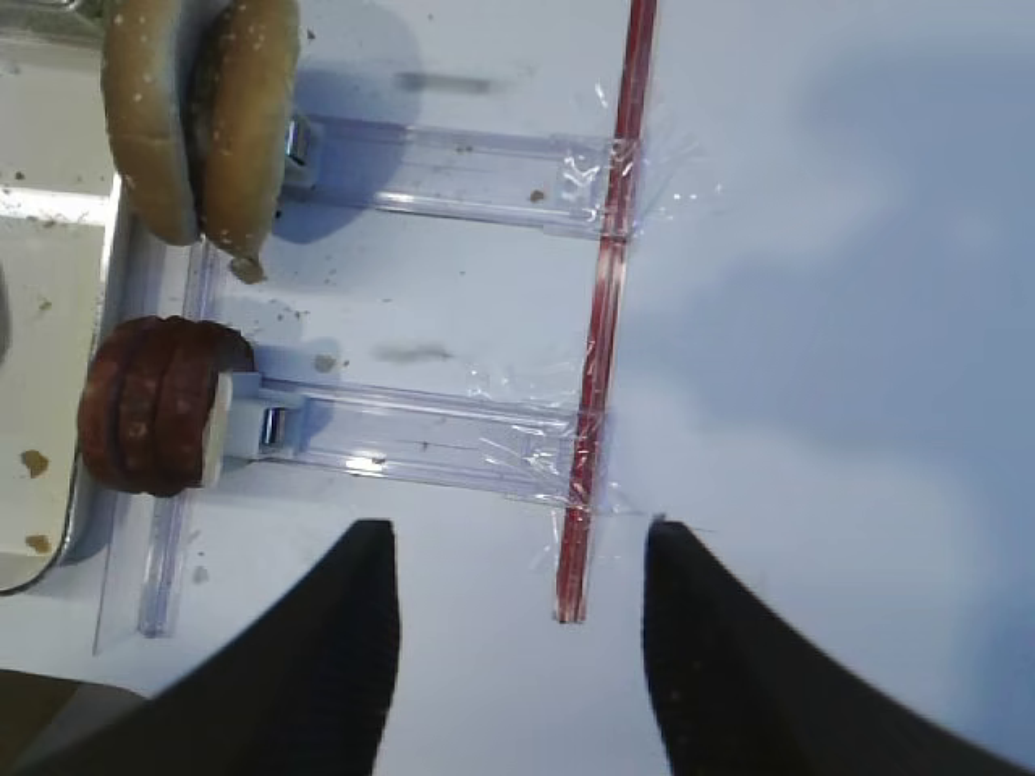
**Does the patties at (154, 406) fit in 3 inches of space side to side?**
Yes.

